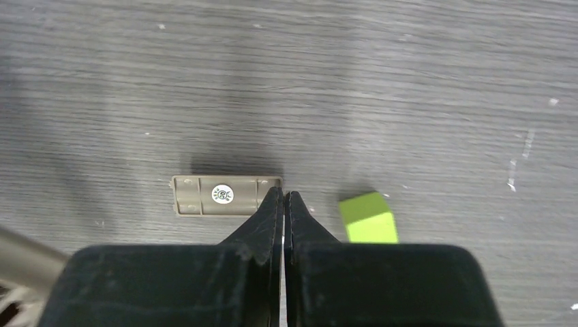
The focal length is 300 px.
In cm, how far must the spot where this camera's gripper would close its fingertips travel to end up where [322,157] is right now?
3.3

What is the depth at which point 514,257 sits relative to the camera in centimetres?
19.6

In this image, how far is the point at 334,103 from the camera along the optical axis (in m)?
0.154

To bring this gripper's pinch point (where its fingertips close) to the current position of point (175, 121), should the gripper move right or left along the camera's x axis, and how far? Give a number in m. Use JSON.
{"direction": "left", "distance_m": 0.056}

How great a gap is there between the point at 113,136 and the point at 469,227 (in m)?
0.216

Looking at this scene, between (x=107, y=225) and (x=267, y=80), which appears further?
(x=107, y=225)

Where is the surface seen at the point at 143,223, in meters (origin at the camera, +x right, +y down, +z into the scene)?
(-0.085, 0.034, 0.170)

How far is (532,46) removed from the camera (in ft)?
0.494

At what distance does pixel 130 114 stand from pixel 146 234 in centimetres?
7.1

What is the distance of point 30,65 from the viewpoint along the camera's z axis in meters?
0.139

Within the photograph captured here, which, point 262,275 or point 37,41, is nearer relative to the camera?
point 262,275

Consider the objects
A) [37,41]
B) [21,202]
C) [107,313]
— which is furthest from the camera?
[21,202]

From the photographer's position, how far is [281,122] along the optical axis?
0.155 metres

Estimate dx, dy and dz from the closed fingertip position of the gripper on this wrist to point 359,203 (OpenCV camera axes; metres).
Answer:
(0.042, 0.005, 0.016)

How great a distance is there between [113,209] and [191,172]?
51mm

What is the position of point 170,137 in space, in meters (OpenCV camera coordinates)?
(-0.063, -0.014, 0.154)

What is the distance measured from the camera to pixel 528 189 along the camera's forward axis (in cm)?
17.9

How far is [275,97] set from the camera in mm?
151

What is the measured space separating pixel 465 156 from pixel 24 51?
233 mm

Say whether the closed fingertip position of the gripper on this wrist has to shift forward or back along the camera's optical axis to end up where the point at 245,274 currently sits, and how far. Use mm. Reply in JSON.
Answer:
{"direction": "back", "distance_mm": 111}

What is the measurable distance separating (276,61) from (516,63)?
0.126 m

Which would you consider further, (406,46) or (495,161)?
(495,161)

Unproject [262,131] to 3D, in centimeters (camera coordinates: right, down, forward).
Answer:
(-1.5, -1.7, 15.7)

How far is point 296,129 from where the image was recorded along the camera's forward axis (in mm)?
157

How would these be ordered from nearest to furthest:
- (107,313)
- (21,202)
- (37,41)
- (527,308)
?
(107,313) < (37,41) < (21,202) < (527,308)

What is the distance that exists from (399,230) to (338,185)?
0.051 meters

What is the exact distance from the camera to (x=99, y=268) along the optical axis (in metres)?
0.033
